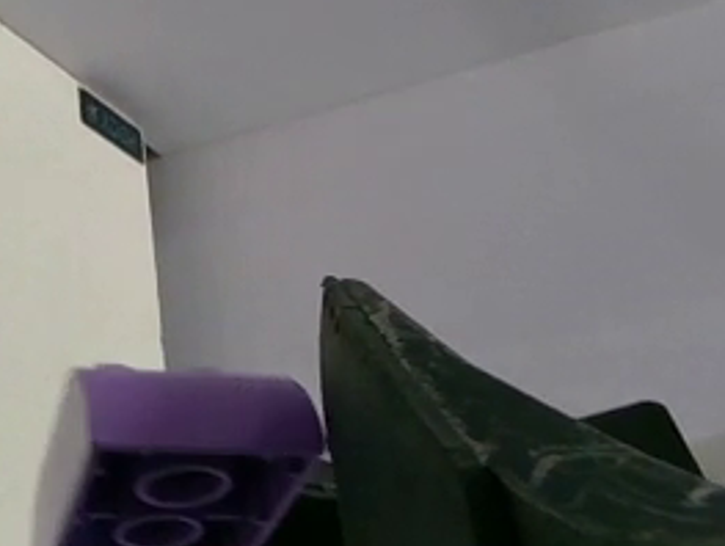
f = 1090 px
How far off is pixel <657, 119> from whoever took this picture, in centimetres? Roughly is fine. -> 89 centimetres
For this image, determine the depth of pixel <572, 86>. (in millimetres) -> 916 millimetres
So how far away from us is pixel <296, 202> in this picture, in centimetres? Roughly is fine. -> 96 centimetres
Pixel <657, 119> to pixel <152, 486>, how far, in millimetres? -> 800 millimetres
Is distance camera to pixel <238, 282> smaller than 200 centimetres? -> Yep
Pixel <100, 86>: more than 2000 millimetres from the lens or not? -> Nope
